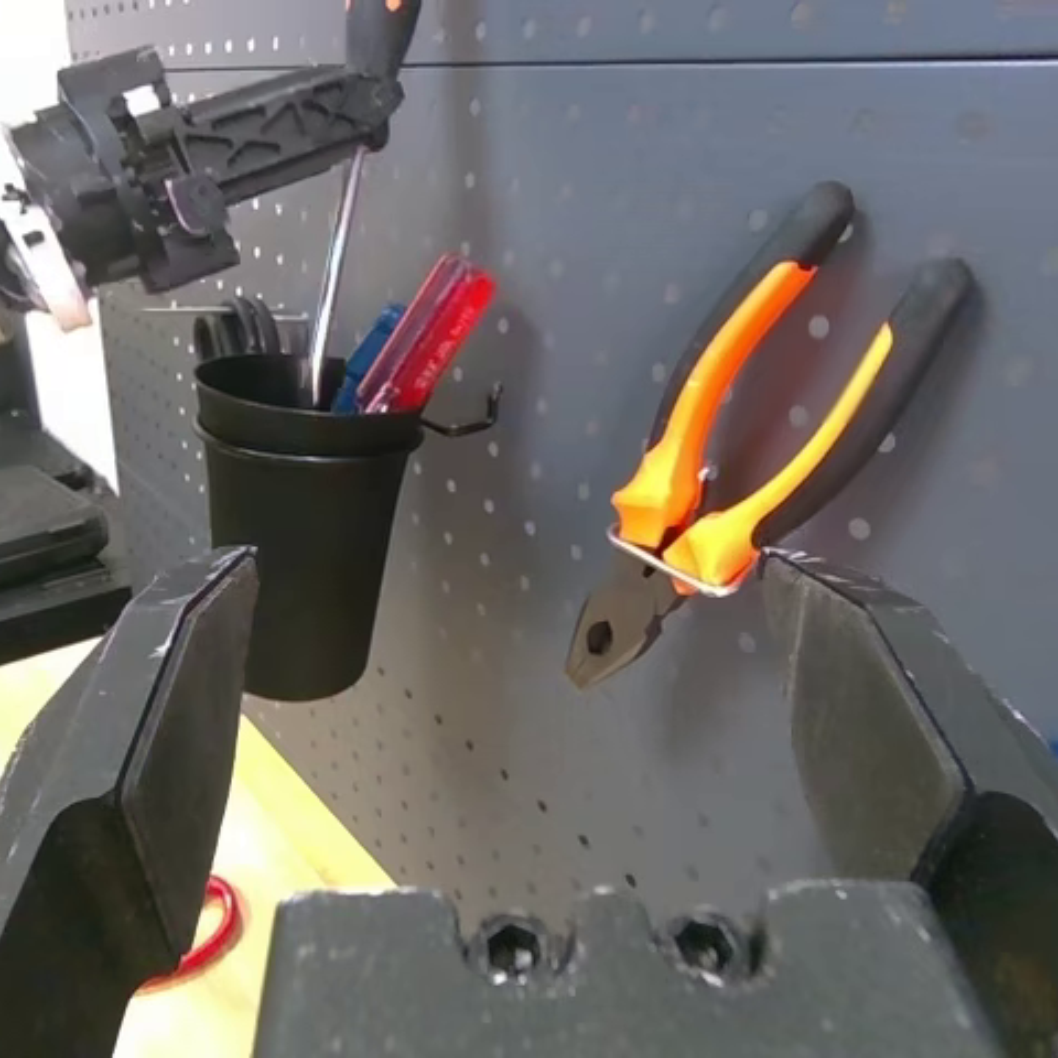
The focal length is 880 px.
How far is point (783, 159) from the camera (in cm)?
23.1
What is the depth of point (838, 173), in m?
0.221
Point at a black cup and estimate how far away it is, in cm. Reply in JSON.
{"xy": [296, 516], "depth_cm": 30.2}
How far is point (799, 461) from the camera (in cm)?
22.2
